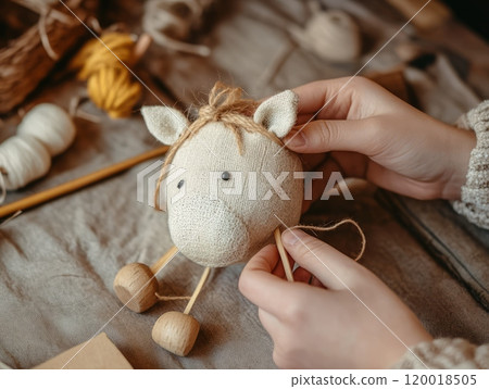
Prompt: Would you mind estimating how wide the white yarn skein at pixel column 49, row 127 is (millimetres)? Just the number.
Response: 39

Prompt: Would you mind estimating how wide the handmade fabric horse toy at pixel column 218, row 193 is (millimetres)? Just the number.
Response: 81

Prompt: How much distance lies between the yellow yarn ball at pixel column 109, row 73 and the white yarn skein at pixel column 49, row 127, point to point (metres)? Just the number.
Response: 0.066

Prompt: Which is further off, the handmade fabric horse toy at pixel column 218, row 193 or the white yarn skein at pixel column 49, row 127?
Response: white yarn skein

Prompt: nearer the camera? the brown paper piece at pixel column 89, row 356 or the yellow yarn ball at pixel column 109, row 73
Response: brown paper piece

